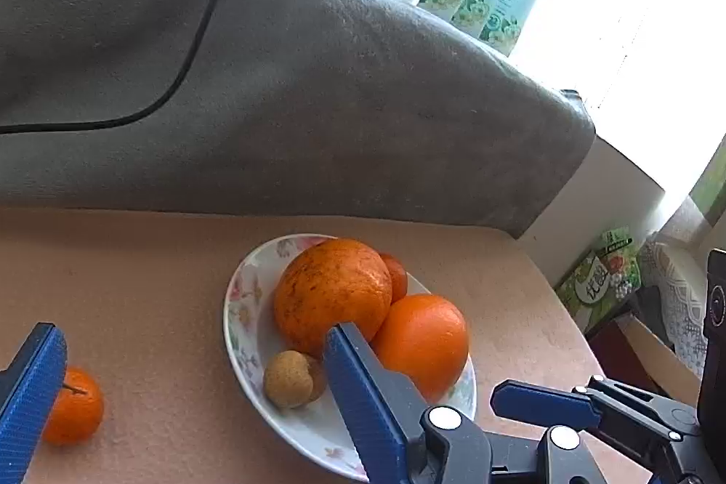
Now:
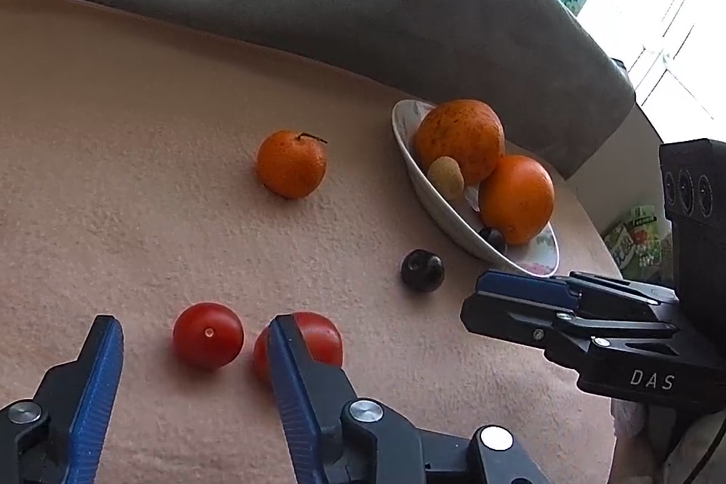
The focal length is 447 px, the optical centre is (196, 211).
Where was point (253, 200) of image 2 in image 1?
hidden
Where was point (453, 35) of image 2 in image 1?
[328, 141]
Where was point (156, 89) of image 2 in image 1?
out of view
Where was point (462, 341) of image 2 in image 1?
out of view
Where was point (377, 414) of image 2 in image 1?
on the gripper
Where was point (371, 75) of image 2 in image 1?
[225, 211]
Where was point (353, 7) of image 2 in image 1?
[169, 148]
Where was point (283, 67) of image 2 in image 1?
[104, 229]
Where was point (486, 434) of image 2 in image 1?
on the gripper
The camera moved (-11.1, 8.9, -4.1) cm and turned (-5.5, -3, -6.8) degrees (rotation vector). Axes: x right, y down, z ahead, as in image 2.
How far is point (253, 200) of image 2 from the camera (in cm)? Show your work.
Same point in image 1: hidden, so can't triangulate
Depth ~ 22.6 cm
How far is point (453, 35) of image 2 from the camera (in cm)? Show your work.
Same point in image 1: (328, 141)
Lens distortion: too large to triangulate
Depth ~ 30.9 cm
